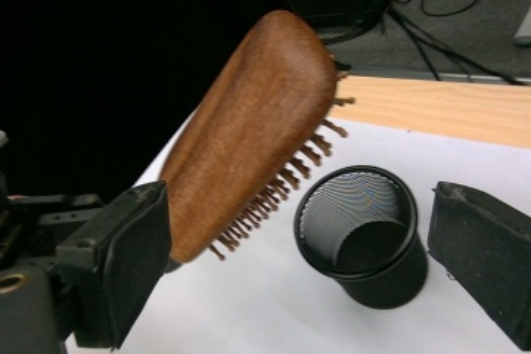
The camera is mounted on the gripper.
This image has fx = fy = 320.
If the brown wooden hairbrush drifted to the right in the image and the cup didn't move, would the two get closer horizontally?
yes
If the cup were nudged slightly leftward in the image, would it get farther sideways from the brown wooden hairbrush?
no
Would a camera move just long enough to touch the brown wooden hairbrush be too short to touch the cup?
yes
If this photo were flipped upside down, would the cup appear below the brown wooden hairbrush?
no
